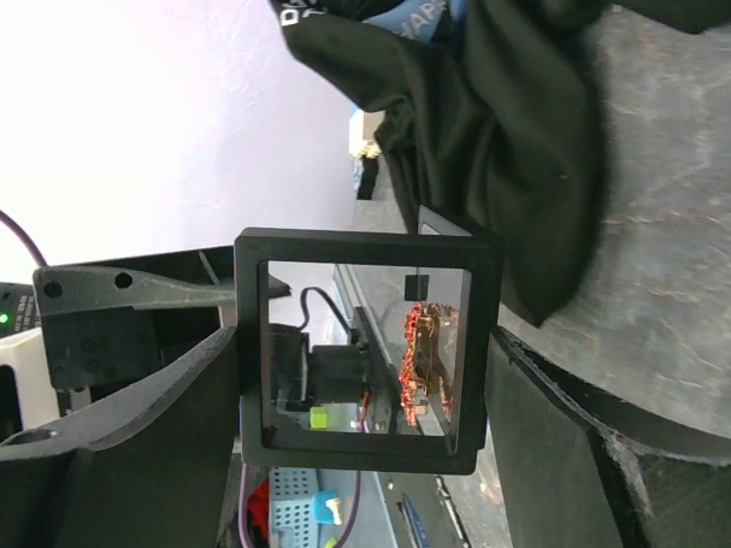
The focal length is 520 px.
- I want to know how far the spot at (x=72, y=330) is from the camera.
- 25.1 cm.
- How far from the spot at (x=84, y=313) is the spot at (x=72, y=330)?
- 1.0 cm.
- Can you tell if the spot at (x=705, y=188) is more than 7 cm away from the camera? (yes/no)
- Yes.
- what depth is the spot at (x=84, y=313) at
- 25.1 cm.
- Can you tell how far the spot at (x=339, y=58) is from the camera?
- 30.5 cm.
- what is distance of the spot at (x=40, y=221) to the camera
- 73.5 cm.
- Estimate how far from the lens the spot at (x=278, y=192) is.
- 77.9 cm.
